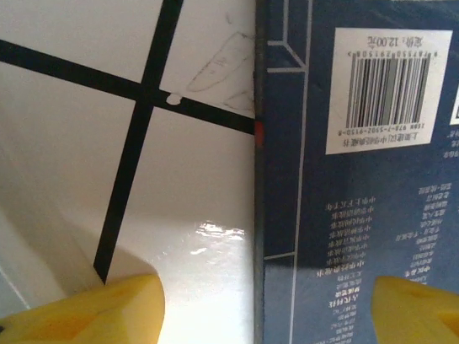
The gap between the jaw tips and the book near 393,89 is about 6.4 centimeters.
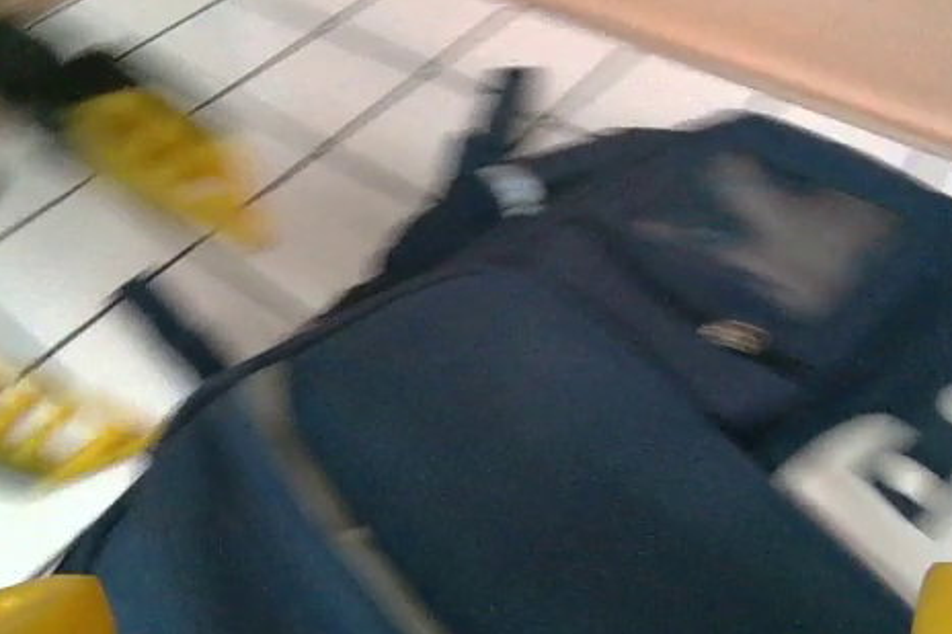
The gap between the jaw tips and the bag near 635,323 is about 22.1 centimeters.
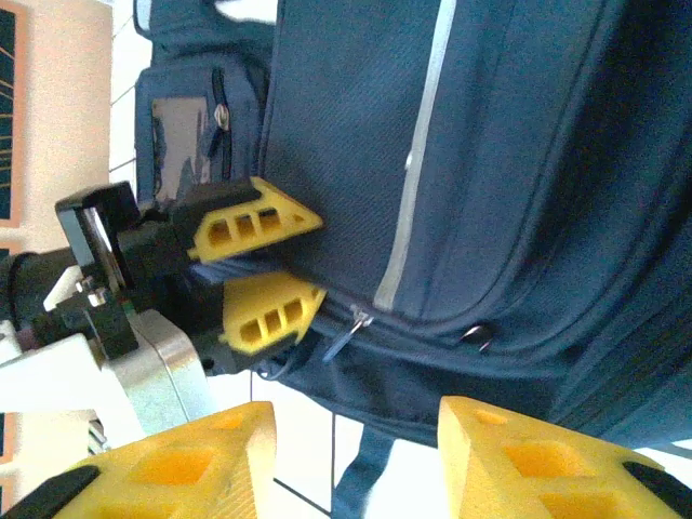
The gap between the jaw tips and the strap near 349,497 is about 20.1 centimeters.
